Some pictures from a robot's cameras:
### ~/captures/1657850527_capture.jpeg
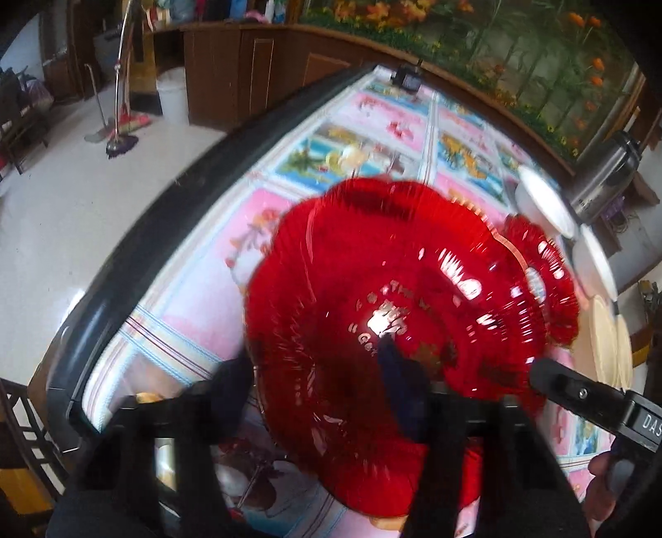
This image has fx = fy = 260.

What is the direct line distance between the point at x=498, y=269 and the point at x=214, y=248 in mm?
218 mm
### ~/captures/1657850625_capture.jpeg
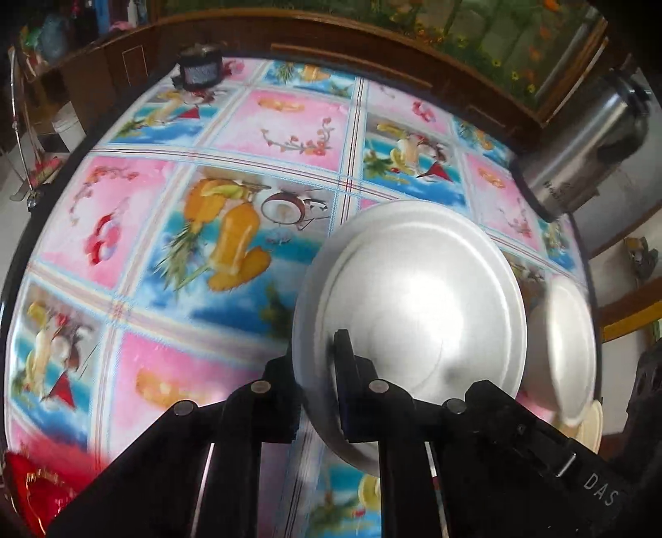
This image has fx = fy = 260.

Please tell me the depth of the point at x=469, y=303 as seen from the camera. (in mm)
136 mm
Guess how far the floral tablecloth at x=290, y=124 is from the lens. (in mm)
234 mm
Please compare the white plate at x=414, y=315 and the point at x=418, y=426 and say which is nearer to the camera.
the point at x=418, y=426
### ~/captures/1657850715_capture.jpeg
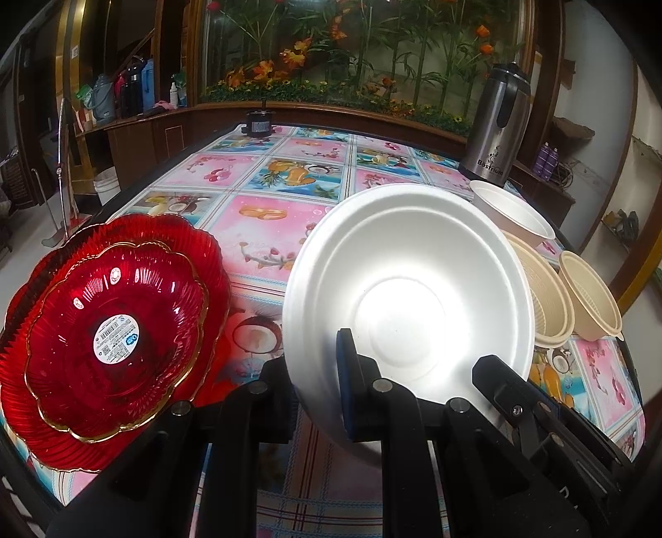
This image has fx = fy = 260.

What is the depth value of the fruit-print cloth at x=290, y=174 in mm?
359 mm
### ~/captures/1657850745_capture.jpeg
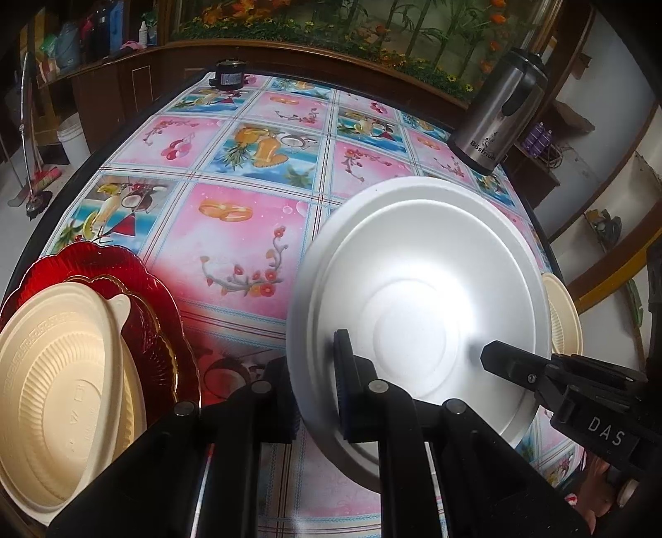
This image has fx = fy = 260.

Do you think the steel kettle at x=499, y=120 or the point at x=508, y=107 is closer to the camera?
the point at x=508, y=107
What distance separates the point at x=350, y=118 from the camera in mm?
400 mm
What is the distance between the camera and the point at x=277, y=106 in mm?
370 mm
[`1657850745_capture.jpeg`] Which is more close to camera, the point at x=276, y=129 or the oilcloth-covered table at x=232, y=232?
the oilcloth-covered table at x=232, y=232
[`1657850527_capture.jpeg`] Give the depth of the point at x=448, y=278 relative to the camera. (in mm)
186 mm
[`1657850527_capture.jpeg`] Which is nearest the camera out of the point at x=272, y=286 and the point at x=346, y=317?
the point at x=272, y=286
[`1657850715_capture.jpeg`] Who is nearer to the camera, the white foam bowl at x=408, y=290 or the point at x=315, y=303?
the point at x=315, y=303
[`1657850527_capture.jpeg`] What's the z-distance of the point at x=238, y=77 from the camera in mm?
1042 mm
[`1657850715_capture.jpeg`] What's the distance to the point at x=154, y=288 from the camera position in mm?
165 mm
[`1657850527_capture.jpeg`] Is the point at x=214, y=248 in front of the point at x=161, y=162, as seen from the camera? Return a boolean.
true
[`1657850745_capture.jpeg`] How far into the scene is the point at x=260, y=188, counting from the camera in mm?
254 mm
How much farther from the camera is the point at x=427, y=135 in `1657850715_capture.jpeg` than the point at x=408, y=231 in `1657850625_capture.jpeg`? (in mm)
982 mm
